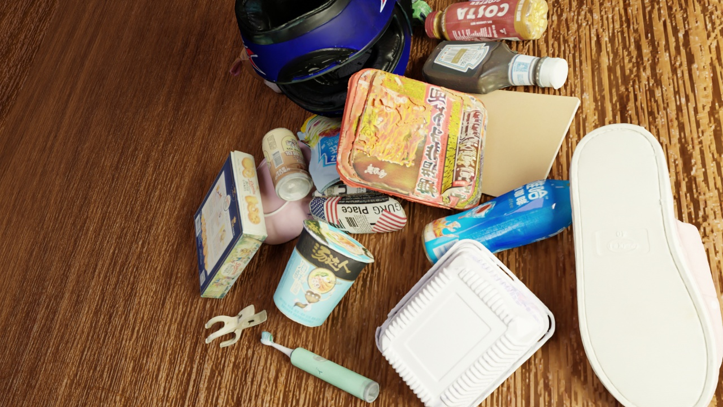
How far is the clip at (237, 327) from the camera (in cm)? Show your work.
Edge pixels: (205, 338), (267, 318)
Physical span across the line of sight ≈ 10.3 cm
Span in the image = √((267 - 205)² + (338 - 318)²) = 65 px
Focal length ≈ 520 px
Distance = focal length × physical span / span in the image = 520 × 10.3 / 65 = 82.4 cm
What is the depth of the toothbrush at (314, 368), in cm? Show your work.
Edge pixels: (261, 336), (378, 395)
Physical span across the line of sight ≈ 17.8 cm
Span in the image = √((378 - 261)² + (395 - 336)²) = 131 px
Distance = focal length × physical span / span in the image = 520 × 17.8 / 131 = 70.7 cm
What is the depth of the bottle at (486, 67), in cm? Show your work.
Edge pixels: (423, 66), (568, 70)
Physical span across the line of sight ≈ 19.6 cm
Span in the image = √((568 - 423)² + (70 - 66)²) = 145 px
Distance = focal length × physical span / span in the image = 520 × 19.6 / 145 = 70.3 cm
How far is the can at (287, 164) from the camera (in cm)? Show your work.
Edge pixels: (275, 128), (298, 200)
Physical span across the line of sight ≈ 11.7 cm
Span in the image = √((298 - 275)² + (200 - 128)²) = 76 px
Distance = focal length × physical span / span in the image = 520 × 11.7 / 76 = 80.1 cm
